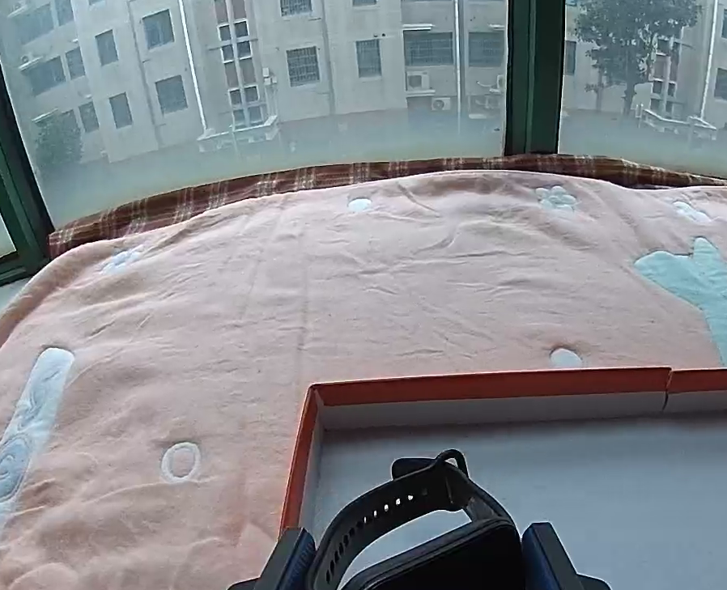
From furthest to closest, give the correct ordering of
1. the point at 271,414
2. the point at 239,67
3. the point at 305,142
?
the point at 305,142, the point at 239,67, the point at 271,414

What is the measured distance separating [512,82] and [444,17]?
9.7cm

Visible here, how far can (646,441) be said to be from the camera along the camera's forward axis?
8.35 inches

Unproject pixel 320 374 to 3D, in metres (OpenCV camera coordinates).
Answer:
(-0.025, 0.046, 0.286)

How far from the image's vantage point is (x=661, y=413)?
0.22 meters

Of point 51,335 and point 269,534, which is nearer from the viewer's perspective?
point 269,534

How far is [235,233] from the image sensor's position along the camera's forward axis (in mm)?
447

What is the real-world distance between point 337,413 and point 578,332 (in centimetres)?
16.1

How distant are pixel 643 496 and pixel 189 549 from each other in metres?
0.21

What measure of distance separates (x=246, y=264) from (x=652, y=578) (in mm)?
355

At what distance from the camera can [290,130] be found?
1.704 feet

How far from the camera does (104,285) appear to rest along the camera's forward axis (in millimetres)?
417

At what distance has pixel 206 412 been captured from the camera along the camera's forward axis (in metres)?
0.27

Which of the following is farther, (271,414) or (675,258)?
(675,258)

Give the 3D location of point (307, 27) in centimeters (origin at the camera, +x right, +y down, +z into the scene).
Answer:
(-6.2, -27.6, 45.5)

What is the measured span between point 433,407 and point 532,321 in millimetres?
108

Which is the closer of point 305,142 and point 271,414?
point 271,414

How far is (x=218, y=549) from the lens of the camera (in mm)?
197

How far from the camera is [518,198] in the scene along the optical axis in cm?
44.2

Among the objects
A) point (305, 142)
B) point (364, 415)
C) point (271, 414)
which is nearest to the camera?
point (364, 415)

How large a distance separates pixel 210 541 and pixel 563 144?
0.50m

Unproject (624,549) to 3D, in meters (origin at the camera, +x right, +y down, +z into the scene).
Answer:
(0.110, 0.103, 0.168)

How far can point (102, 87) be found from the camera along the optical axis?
18.58 inches
